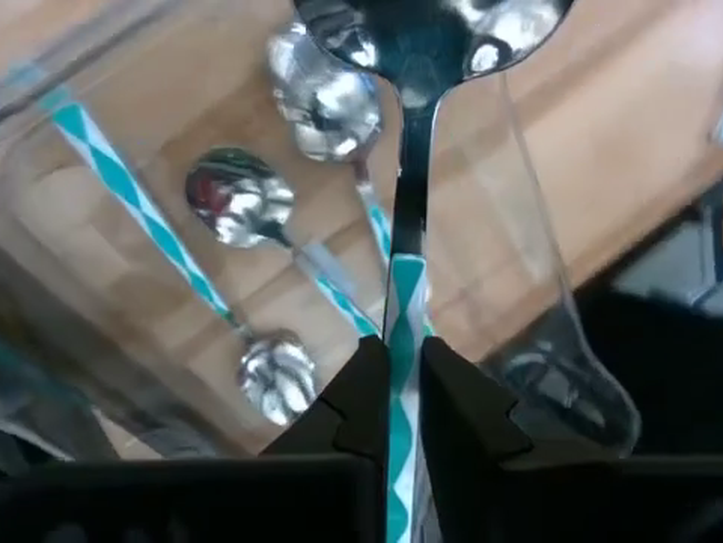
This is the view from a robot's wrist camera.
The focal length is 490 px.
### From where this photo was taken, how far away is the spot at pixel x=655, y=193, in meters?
approximately 0.32 meters

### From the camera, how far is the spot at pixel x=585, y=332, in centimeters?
approximately 35 centimeters

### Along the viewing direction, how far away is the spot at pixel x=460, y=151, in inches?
approximately 10 inches

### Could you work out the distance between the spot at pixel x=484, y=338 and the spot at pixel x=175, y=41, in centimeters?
approximately 24 centimeters

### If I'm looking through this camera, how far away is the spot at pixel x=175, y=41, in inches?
approximately 7 inches

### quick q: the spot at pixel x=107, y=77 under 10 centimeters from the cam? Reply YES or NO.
NO

